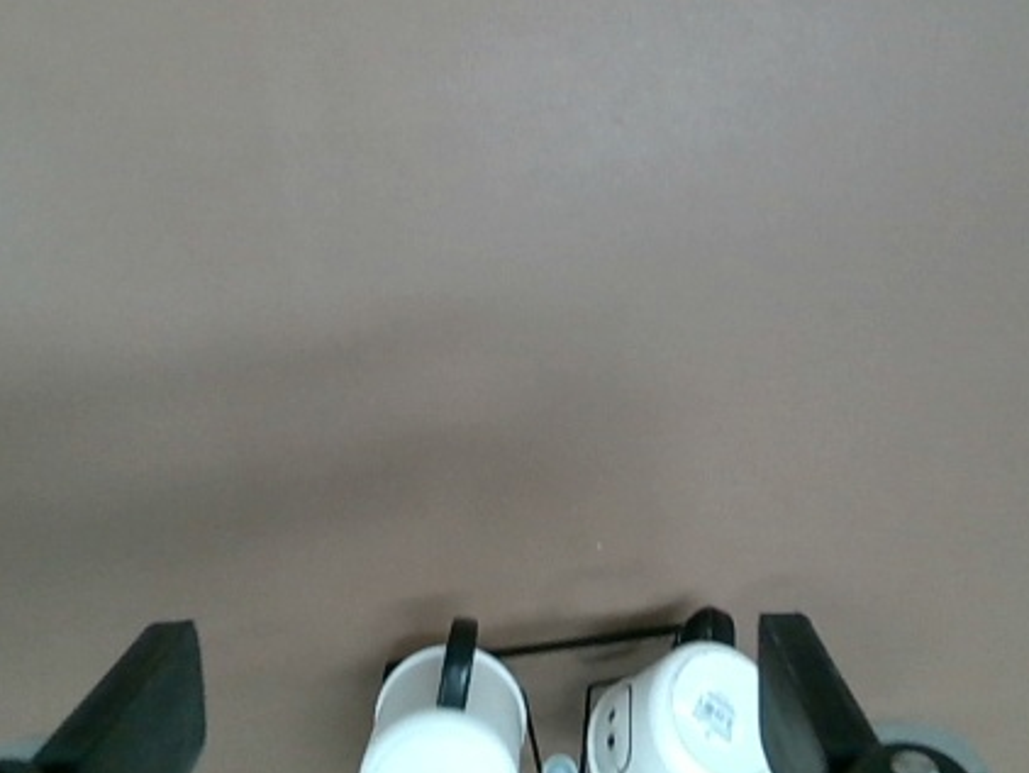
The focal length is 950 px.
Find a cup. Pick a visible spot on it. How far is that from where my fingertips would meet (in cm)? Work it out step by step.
Where the fingertips would meet: at (482, 632), depth ≈ 16.4 cm
Cup: at (437, 771), depth ≈ 49.4 cm
Forward = object depth - fingertip depth = 49.4 - 16.4 = 33.0 cm
Right of the fingertips ≈ -4.6 cm
Down from the fingertips ≈ 19.5 cm
Straight-line distance = √(forward² + right² + down²) = √(33.0² + (-4.6)² + 19.5²) = 38.6 cm
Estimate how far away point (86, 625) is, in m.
0.630
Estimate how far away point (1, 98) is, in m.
0.596
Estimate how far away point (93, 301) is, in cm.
61.2
